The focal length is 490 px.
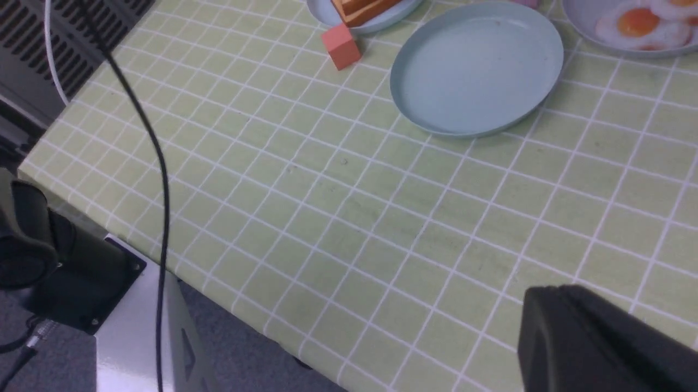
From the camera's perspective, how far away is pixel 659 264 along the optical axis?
40.6 cm

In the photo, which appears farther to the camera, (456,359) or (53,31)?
(53,31)

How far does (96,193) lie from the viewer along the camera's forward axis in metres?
0.684

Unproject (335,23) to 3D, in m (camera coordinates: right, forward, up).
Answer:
(-0.032, 0.669, 0.246)

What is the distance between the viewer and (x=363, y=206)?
0.528 meters

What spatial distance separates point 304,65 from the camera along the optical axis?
2.178 ft

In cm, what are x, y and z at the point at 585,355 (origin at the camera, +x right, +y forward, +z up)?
(3.9, 8.6, -2.6)

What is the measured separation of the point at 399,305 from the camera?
1.523 ft

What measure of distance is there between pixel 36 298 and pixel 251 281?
8.44 inches

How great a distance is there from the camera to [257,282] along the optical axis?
0.529 m

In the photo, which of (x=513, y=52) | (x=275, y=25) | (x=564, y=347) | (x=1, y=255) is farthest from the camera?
(x=275, y=25)

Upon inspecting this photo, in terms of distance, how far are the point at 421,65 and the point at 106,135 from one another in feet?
1.562

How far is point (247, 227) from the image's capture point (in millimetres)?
568

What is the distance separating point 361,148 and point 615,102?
26.3 cm

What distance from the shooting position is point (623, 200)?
44.0 centimetres

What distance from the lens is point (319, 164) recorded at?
0.575 m

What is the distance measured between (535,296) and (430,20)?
1.791 feet

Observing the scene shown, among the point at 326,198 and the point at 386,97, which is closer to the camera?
the point at 326,198

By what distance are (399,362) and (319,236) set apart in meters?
0.160

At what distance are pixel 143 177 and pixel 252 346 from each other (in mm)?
887

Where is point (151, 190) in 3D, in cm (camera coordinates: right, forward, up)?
(-27.1, 64.8, 1.8)

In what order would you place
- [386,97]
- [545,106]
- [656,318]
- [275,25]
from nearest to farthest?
[656,318] → [545,106] → [386,97] → [275,25]

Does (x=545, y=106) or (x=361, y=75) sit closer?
(x=545, y=106)
